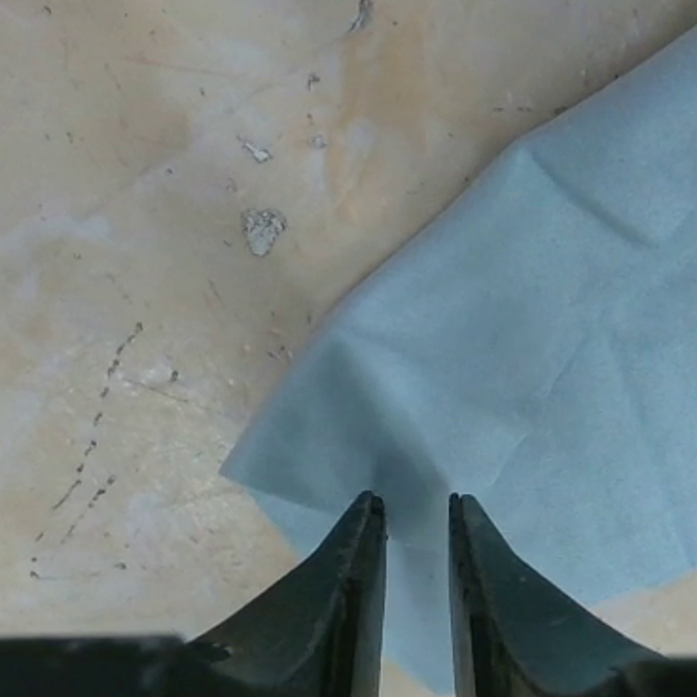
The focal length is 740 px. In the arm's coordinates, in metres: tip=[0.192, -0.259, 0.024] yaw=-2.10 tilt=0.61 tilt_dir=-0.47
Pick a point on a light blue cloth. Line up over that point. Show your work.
Light blue cloth: pixel (624, 351)
Going straight down, the gripper lands at: (419, 503)
Error right in the image ≈ 0.042 m
Error up in the image ≈ 0.031 m
Image right, in the arm's axes = (cos(yaw), sin(yaw)) = (cos(-2.10), sin(-2.10)) = (-0.505, -0.863)
Image up, in the arm's axes = (-sin(yaw), cos(yaw)) = (0.863, -0.505)
Move = error right × image right + error up × image up = 0.042 × (-0.505, -0.863) + 0.031 × (0.863, -0.505) = (0.006, -0.052) m
Goal = tip + move = (0.192, -0.259) + (0.006, -0.052) = (0.198, -0.311) m
Length of the move = √(0.006² + (-0.052)²) = 0.052 m
Lined up before moving (within 0.02 m)? 0.052 ≥ 0.02, so no
